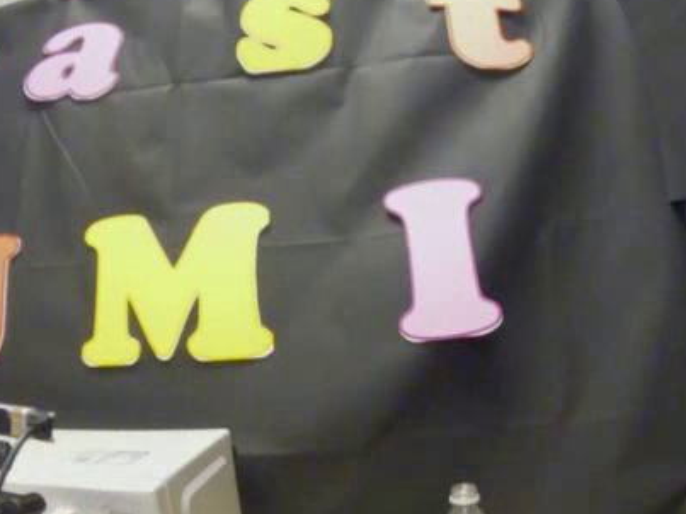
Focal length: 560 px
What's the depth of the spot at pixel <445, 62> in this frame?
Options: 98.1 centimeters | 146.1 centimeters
98.1 centimeters

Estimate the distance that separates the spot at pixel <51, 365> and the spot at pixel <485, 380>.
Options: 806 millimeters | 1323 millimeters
806 millimeters

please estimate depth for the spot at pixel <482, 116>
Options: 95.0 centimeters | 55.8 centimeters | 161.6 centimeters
95.0 centimeters

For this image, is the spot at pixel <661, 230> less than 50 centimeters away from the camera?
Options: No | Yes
No

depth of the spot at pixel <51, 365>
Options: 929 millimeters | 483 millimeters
929 millimeters

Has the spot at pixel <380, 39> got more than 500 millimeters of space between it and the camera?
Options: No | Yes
Yes

